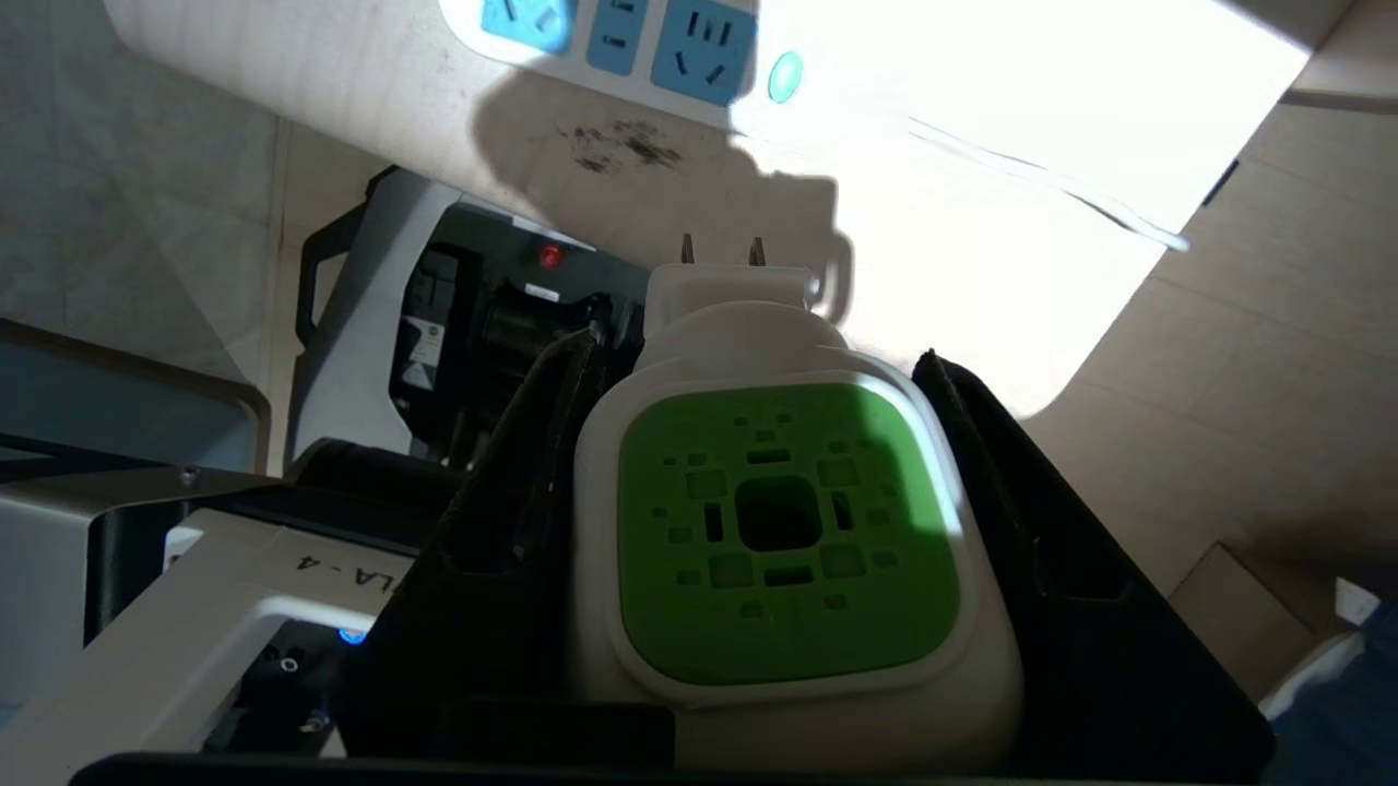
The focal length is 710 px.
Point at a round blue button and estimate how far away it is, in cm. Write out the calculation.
Position in the image: (783, 80)
Edge pixels: (775, 100), (796, 52)
Span in the image = √((796 - 775)² + (100 - 52)²) = 52 px
Real span ≈ 2.0 cm
Depth = focal length × real span / span in the image = 710 × 2.0 / 52 = 27.3 cm
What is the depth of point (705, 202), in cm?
31.5
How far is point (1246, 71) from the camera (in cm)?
28.3
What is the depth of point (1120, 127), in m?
0.295
